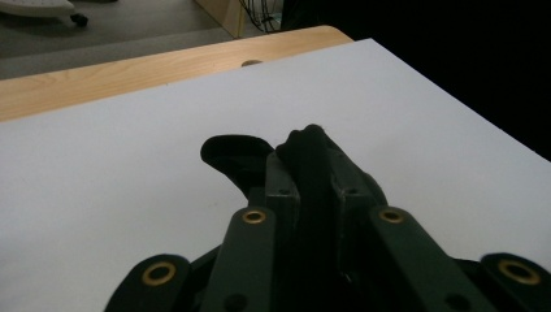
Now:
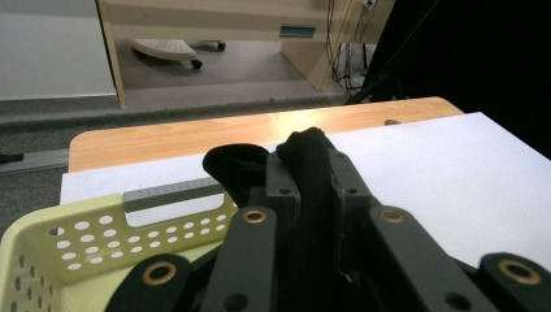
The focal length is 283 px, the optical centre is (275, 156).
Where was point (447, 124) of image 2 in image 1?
[324, 57]
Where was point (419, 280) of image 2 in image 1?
on the gripper
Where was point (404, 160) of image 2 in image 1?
[246, 114]
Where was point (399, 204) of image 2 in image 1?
[215, 183]
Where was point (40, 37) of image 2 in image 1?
out of view
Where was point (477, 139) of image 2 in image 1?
[359, 72]
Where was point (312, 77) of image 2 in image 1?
[227, 23]
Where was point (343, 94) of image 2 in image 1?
hidden
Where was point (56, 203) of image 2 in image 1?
out of view
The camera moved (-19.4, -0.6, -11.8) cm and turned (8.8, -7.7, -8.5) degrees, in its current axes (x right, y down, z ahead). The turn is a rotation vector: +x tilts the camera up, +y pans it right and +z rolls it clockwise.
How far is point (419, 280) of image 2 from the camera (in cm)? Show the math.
In image 1: it moves with the camera, so can't triangulate
Depth by eye ≈ 5.1 cm
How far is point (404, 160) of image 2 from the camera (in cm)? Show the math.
In image 1: (246, 114)
Lens distortion: small
With the camera's turn undone = (246, 114) rotated by (-8.8, 7.7, 8.5) degrees = (287, 157)
Disparity in x = 287 - 404 = -117 px
Pixels from centre = 287 - 275 = 12 px
Depth = (focal length · move right - pixels from centre · move ahead) / disparity = (283 · (-19.4) - 12 · (-11.8)) / (-117) = (-5490.2 - (-141.6)) / (-117) = -5348.6 / (-117) = 45.7 cm
